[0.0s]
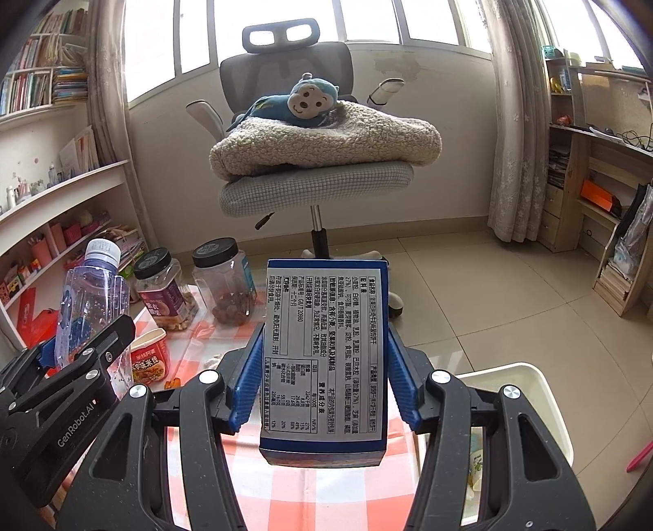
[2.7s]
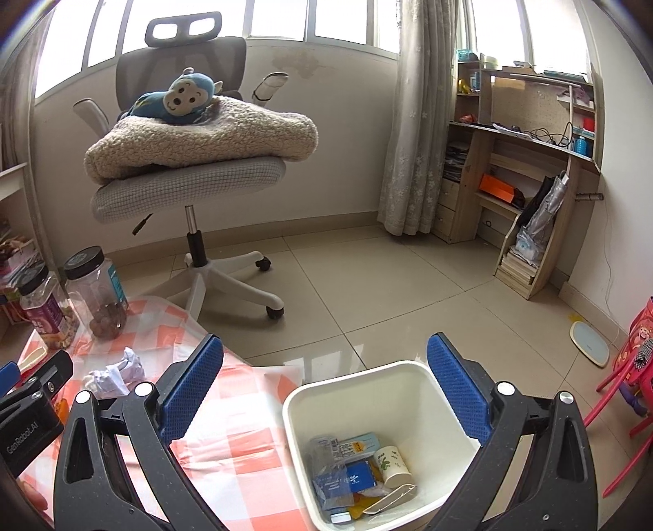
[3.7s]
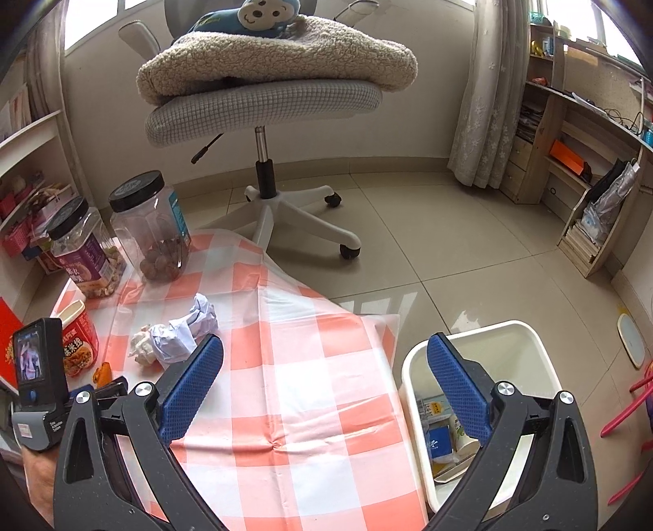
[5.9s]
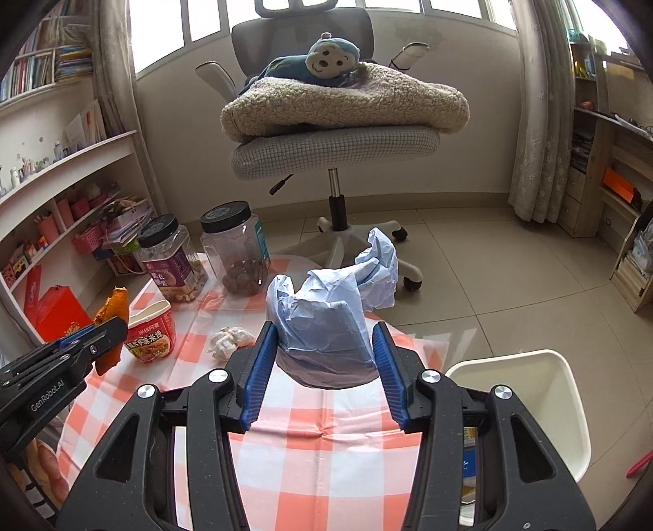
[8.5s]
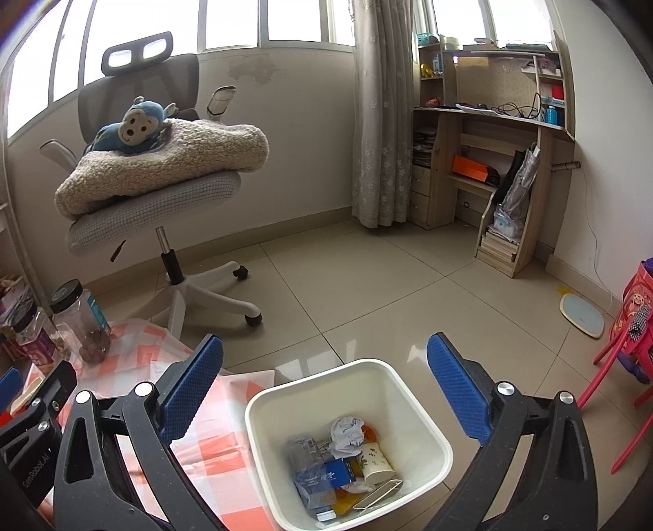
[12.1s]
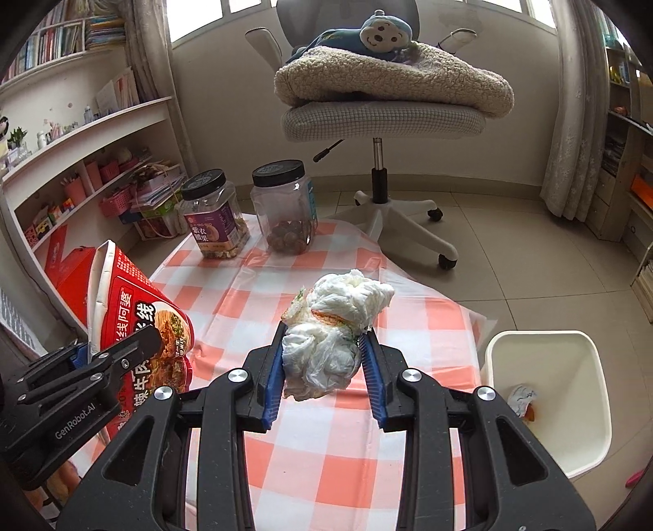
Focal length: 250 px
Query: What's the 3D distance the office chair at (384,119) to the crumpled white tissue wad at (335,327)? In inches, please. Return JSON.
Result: {"answer_in": 17.2}
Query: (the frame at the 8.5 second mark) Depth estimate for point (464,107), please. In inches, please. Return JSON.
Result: {"answer_in": 32.2}
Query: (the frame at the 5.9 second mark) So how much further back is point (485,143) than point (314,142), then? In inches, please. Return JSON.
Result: {"answer_in": 23.4}
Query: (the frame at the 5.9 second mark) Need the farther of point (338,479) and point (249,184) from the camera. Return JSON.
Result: {"answer": "point (249,184)"}
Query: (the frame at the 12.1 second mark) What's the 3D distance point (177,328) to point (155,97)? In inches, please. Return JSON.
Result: {"answer_in": 58.4}
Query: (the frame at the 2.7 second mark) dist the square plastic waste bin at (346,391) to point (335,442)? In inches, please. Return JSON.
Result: {"answer_in": 6.4}
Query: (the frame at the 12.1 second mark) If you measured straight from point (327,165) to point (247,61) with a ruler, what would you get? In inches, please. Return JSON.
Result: {"answer_in": 28.3}
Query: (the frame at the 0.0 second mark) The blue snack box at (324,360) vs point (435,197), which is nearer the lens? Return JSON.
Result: {"answer": "blue snack box at (324,360)"}
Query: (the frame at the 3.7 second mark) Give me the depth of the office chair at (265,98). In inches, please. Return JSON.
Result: {"answer_in": 12.6}
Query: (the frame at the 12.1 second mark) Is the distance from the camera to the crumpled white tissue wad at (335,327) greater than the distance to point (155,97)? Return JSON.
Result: {"answer": false}
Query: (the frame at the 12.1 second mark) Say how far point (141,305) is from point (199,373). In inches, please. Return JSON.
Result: {"answer_in": 8.4}
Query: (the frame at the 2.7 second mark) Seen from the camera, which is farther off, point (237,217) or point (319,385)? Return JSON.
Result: {"answer": "point (237,217)"}
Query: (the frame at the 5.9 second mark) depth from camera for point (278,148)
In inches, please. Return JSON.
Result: {"answer_in": 16.8}
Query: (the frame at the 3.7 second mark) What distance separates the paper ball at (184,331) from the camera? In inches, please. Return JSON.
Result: {"answer_in": 8.6}
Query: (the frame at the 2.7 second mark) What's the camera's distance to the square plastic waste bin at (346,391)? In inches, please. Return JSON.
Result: {"answer_in": 13.3}
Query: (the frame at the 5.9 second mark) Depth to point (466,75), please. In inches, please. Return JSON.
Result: {"answer_in": 32.4}
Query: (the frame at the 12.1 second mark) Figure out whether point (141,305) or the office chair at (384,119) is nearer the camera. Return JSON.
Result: {"answer": "point (141,305)"}
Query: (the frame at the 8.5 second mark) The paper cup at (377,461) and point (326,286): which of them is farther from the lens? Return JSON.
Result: {"answer": "point (326,286)"}
